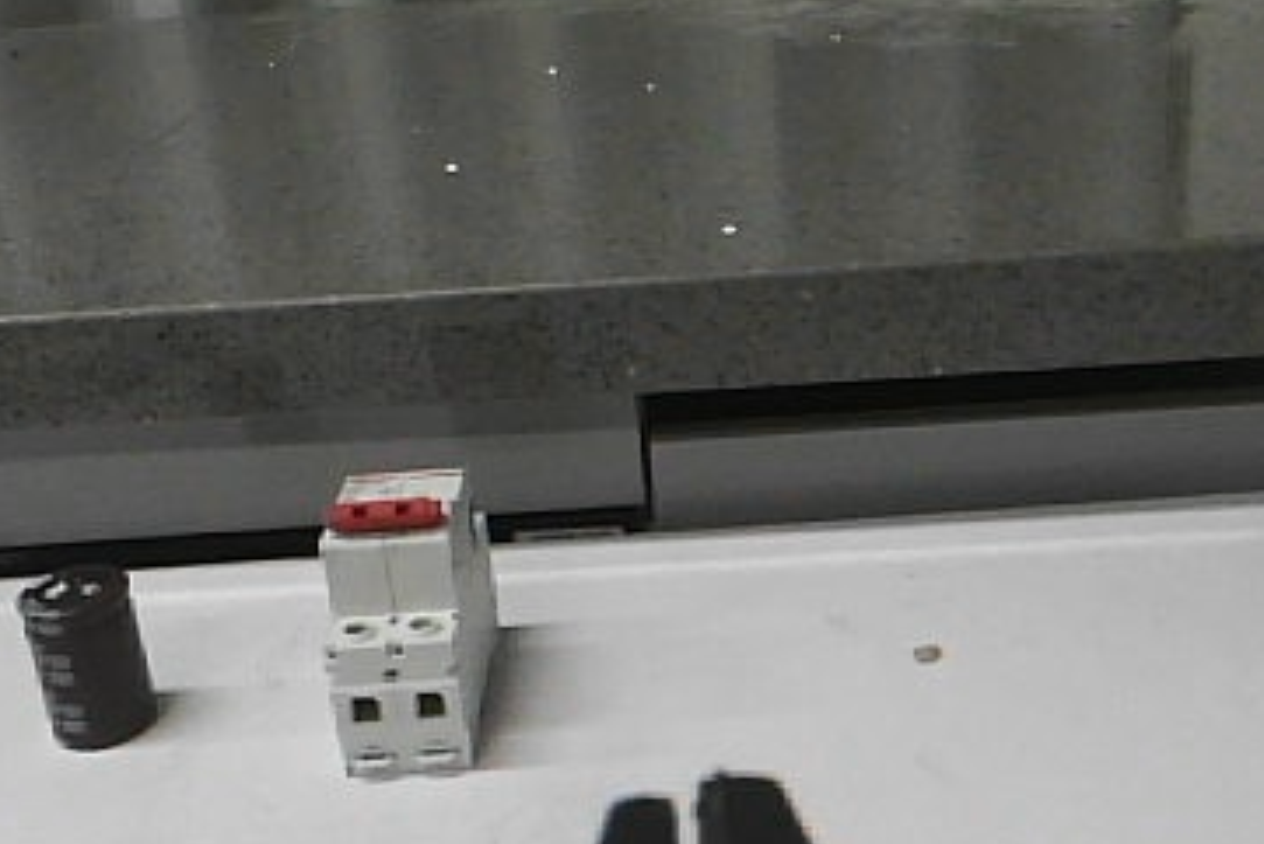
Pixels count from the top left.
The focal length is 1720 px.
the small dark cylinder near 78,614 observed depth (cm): 48.1
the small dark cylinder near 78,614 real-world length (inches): 2.0
